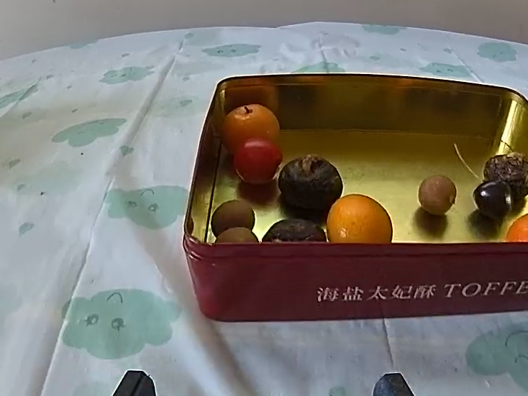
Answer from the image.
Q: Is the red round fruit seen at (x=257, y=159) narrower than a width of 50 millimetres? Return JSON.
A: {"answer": true}
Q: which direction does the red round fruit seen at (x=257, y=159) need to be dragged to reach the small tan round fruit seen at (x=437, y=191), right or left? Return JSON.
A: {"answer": "right"}
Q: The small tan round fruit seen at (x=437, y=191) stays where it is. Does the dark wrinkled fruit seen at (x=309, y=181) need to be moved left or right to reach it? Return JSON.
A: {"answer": "right"}
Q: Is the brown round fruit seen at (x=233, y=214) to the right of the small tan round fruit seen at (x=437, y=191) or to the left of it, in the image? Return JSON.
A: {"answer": "left"}
